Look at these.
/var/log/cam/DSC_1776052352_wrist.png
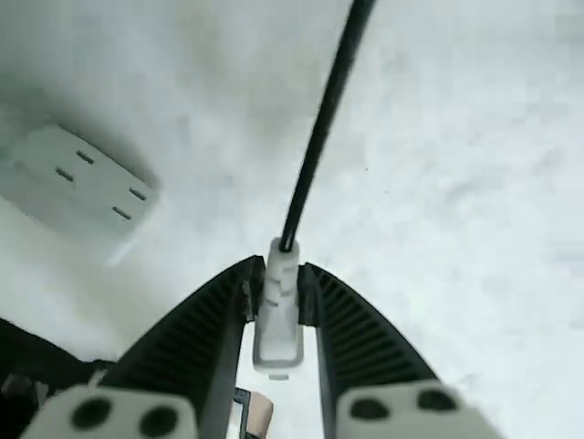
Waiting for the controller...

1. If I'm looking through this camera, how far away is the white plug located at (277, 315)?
12.4 cm
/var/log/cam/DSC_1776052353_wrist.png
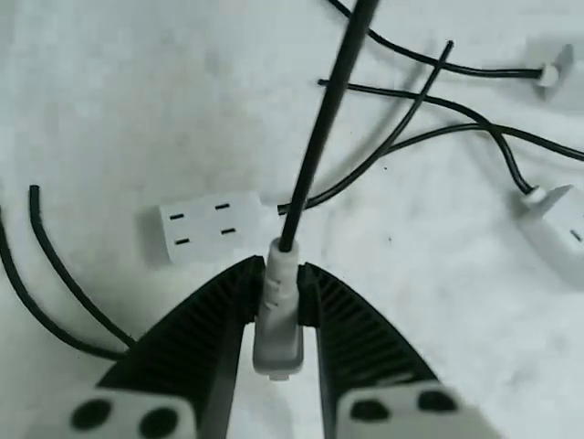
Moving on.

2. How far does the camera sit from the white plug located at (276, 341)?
12.6 cm
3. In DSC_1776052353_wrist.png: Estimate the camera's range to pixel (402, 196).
21.8 cm
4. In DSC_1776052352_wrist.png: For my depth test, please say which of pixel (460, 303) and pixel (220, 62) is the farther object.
Pixel (460, 303)
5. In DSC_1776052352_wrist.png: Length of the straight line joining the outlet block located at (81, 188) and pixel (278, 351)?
8.7 cm
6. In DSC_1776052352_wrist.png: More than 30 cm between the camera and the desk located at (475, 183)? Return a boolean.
False
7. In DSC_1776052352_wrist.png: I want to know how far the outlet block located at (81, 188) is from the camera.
14.2 cm
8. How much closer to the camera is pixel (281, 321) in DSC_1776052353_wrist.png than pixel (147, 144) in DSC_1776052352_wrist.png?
3.0 cm
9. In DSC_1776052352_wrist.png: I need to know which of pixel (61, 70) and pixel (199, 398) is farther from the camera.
Pixel (61, 70)
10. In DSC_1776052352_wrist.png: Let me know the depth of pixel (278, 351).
12.6 cm
